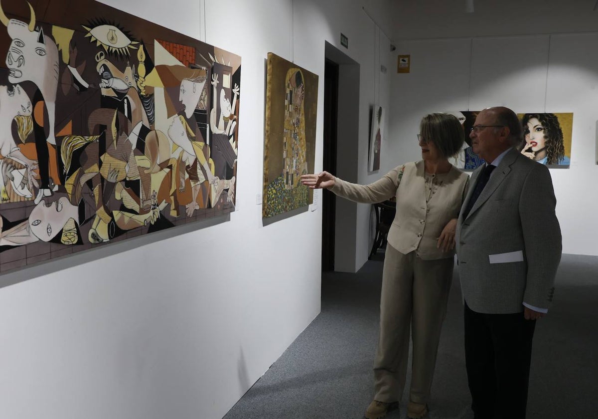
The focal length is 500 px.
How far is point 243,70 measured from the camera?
3.06m

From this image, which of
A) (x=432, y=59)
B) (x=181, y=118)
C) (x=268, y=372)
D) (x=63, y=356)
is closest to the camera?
(x=63, y=356)

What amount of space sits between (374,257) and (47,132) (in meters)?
6.70

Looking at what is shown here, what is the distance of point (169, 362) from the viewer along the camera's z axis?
2432mm

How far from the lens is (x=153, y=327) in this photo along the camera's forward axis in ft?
7.53

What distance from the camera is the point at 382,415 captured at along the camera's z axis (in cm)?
306

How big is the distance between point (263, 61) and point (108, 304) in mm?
1985

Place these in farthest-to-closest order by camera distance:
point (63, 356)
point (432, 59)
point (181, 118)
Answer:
point (432, 59) → point (181, 118) → point (63, 356)

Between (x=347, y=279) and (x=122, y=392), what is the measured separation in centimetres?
461

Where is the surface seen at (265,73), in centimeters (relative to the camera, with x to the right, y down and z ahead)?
(-22, -92, 339)

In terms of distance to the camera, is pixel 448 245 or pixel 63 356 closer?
pixel 63 356

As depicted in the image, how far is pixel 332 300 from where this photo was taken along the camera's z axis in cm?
557

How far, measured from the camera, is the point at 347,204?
6840mm

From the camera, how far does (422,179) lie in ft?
9.53

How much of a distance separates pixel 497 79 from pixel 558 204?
232 cm

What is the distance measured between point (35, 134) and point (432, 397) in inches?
114

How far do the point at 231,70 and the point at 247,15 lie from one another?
473 mm

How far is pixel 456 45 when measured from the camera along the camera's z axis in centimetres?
859

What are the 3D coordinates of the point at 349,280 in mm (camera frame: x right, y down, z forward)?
(649, 911, 6457)

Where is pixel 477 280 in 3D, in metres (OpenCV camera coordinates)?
(0.89, 0.36, 2.52)

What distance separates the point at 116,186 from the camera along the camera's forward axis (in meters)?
1.96

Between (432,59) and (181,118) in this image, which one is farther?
(432,59)
